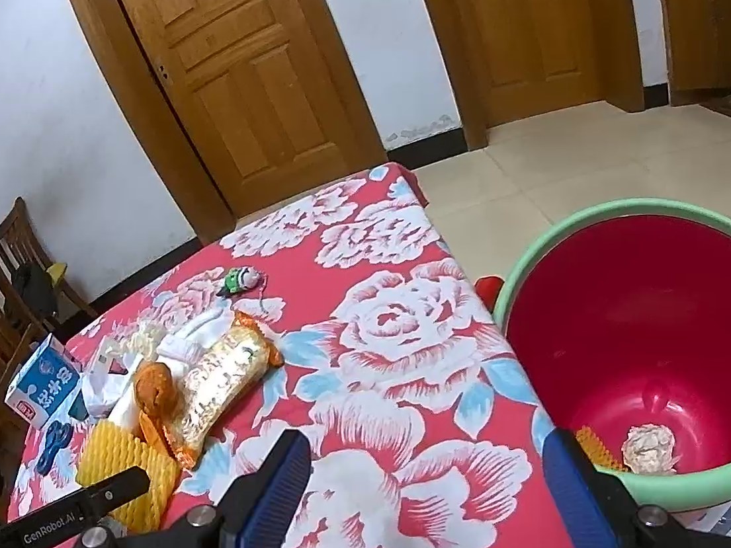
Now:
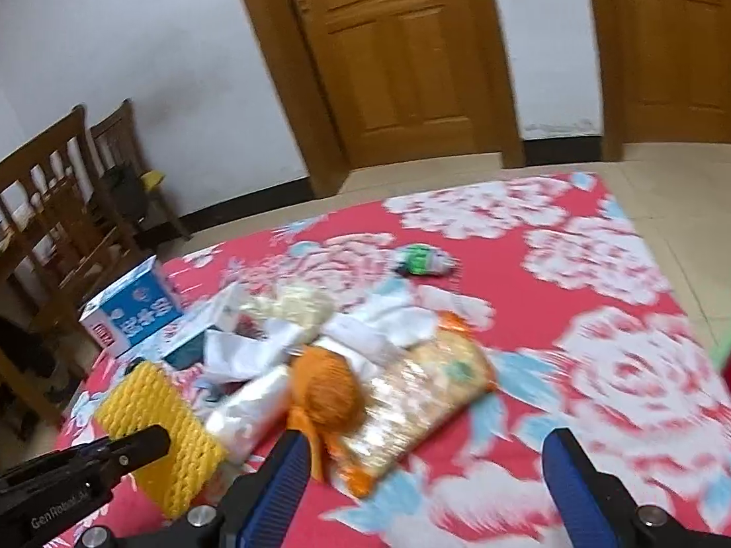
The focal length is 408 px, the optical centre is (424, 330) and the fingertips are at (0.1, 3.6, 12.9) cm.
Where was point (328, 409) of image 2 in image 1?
[149, 400]
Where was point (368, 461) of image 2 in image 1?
[188, 437]
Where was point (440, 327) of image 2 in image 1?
[234, 325]
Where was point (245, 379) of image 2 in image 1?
[113, 404]
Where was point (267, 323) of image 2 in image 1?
[123, 358]
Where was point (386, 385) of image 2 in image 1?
[195, 377]
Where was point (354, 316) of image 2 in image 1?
[177, 335]
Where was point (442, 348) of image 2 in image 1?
[232, 339]
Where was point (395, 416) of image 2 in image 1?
[202, 399]
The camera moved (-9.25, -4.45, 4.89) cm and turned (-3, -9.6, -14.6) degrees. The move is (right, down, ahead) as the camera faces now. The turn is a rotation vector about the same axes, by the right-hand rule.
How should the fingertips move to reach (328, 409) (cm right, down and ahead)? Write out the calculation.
In image 1: (149, 400)
Lens distortion: too large to triangulate
Depth by eye: about 18.4 cm
Right of the camera: about -4.5 cm
Down from the camera: about 3.7 cm
From the fingertips = (right, down, depth) - fingertips = (-4.5, 3.7, 18.4) - (0.1, 3.6, 12.9) = (-4.6, 0.1, 5.5) cm
Is that point where the fingertips would close? no
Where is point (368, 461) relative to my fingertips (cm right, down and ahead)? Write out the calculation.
In image 1: (188, 437)
Lens distortion: too large to triangulate
Depth by eye: about 19.6 cm
Right of the camera: about -2.8 cm
Down from the camera: about 6.6 cm
From the fingertips = (right, down, depth) - fingertips = (-2.8, 6.6, 19.6) - (0.1, 3.6, 12.9) = (-2.9, 3.0, 6.7) cm
Is that point where the fingertips would close? no
